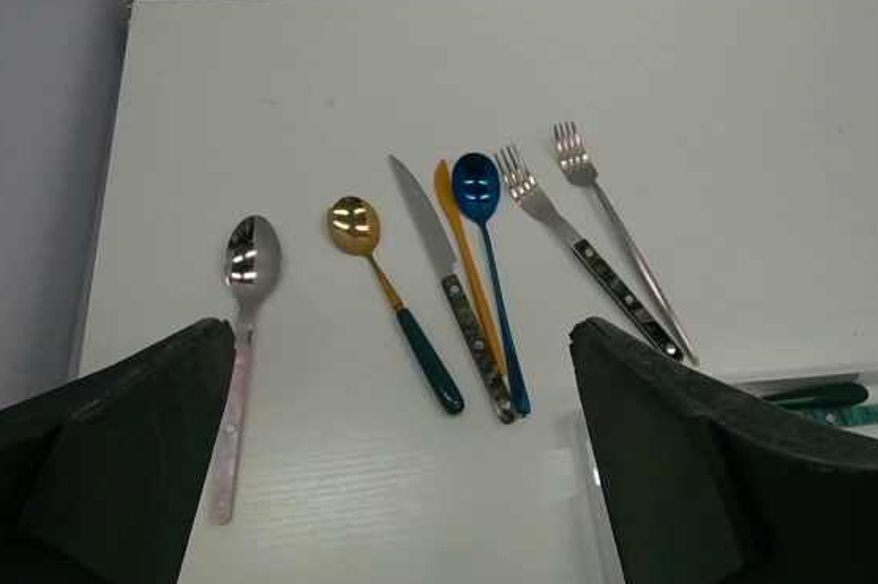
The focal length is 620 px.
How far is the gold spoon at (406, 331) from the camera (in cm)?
46.2
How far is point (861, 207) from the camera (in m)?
0.52
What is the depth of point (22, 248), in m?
0.42
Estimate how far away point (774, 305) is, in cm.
47.7
